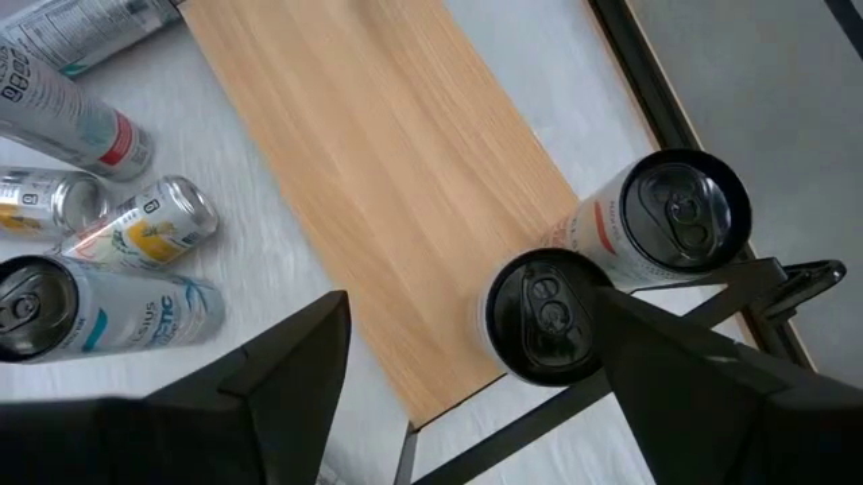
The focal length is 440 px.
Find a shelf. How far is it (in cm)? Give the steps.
Pixel: (379, 175)
Endpoints: (299, 216), (507, 98)
Apparent size = sqrt((507 - 299)^2 + (216 - 98)^2) = 239 px
Real size ≈ 19.2 cm
Depth = focal length * real size / apparent size = 440 * 19.2 / 239 = 35.3 cm
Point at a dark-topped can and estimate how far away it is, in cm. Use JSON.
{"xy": [545, 317], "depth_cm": 17.2}
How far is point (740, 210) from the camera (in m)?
0.177
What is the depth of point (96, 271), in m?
0.239
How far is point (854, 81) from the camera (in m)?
1.286
